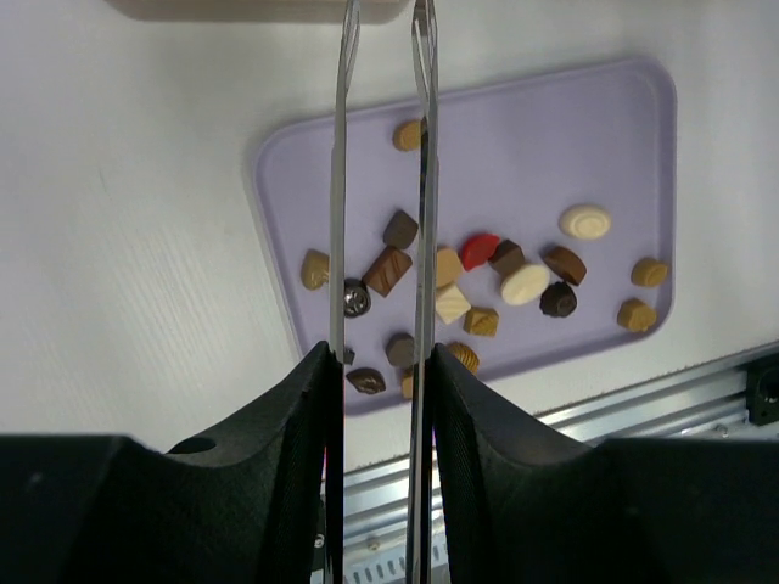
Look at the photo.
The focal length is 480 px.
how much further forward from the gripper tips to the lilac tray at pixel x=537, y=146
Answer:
0.221 metres forward.
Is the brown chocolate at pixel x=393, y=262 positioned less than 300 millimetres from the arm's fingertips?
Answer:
Yes.
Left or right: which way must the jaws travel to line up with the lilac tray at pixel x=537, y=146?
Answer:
Easy: right.
